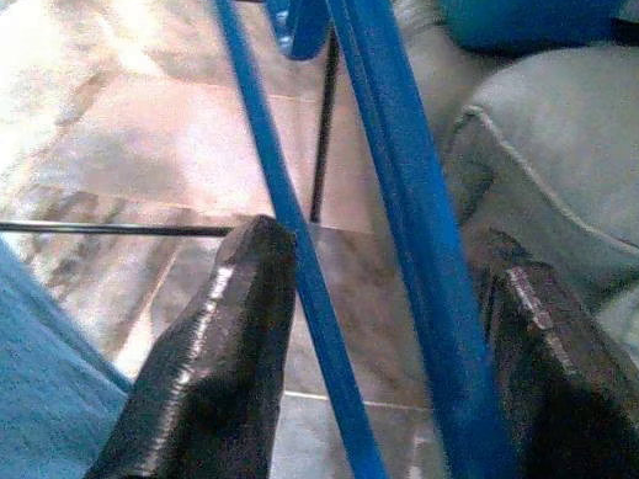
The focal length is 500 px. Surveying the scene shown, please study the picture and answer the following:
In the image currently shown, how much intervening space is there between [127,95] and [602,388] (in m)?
1.068

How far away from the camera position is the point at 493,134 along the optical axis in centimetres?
38.6

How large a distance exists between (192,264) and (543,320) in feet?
2.654

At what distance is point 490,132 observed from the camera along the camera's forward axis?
388 mm

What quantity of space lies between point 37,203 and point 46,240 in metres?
0.078

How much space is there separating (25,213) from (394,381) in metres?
0.673

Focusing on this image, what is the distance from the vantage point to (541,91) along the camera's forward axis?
1.182 feet

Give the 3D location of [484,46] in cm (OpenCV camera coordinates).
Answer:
(15.8, -18.5, 47.3)

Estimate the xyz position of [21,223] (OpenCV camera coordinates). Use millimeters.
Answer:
(-488, -26, 835)

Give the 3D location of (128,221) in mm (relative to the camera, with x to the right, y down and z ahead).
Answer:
(-326, -32, 868)

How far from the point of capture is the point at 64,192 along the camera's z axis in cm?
88.4

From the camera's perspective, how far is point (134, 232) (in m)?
0.853

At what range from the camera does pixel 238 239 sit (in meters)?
0.088

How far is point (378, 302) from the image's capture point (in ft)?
2.767

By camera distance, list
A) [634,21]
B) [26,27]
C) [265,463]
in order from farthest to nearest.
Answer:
[26,27], [634,21], [265,463]

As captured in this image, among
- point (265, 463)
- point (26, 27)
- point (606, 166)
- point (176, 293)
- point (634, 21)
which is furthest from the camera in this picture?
point (26, 27)

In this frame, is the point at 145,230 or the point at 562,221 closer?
the point at 562,221

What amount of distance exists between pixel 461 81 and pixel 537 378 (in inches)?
18.19

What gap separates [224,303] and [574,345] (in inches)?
1.83

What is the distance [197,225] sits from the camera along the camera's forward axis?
87.6 centimetres

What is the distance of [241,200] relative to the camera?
910mm

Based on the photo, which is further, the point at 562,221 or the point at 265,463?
the point at 562,221

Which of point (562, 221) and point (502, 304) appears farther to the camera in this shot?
point (562, 221)
